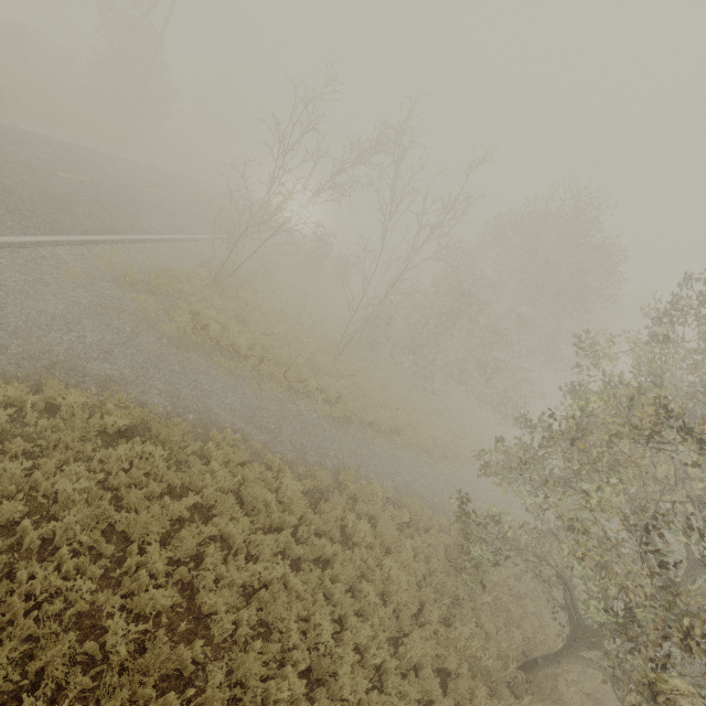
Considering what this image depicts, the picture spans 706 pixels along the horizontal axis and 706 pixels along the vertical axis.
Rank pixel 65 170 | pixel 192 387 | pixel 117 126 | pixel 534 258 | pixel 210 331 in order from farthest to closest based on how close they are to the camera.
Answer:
pixel 117 126
pixel 534 258
pixel 65 170
pixel 210 331
pixel 192 387

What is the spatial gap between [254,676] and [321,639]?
1.40m

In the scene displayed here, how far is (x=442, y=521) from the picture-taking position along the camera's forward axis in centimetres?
1226

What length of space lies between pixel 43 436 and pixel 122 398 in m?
1.77

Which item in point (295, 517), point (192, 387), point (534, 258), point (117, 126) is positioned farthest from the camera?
point (117, 126)

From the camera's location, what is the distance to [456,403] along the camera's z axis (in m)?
25.2

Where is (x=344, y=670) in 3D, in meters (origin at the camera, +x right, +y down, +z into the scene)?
(-0.14, 5.54, 6.17)

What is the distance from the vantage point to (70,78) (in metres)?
26.3

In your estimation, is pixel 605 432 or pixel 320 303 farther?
pixel 320 303

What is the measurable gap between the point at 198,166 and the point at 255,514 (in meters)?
33.3

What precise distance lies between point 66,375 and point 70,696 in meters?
5.84

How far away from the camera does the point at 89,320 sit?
927cm

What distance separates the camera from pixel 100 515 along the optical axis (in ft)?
20.3

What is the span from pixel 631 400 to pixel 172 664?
7.78 m

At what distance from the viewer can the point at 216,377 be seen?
11.1 m

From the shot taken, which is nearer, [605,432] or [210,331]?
[605,432]

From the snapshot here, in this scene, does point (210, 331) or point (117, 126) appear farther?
point (117, 126)

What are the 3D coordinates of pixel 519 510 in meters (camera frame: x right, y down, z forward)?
(8.70, 8.24, 18.50)

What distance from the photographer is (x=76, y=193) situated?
13383mm

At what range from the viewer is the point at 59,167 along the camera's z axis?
14094mm

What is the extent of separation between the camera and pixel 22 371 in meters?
7.17
